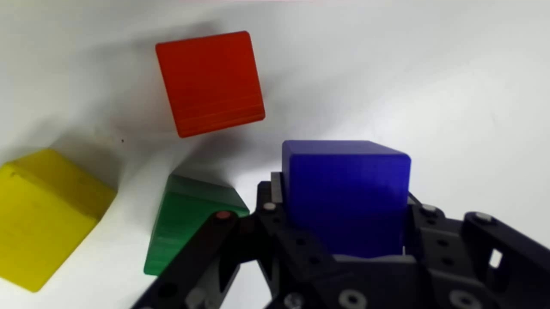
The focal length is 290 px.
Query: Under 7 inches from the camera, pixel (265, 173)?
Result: No
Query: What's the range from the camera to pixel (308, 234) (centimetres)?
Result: 10.1 centimetres from the camera.
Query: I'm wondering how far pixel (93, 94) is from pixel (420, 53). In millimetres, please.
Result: About 253 millimetres, straight-line.
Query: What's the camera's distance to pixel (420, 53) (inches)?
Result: I'd estimate 9.9 inches.
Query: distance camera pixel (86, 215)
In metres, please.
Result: Pixel (86, 215) sits about 0.150 metres away.
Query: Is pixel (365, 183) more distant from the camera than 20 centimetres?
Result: No
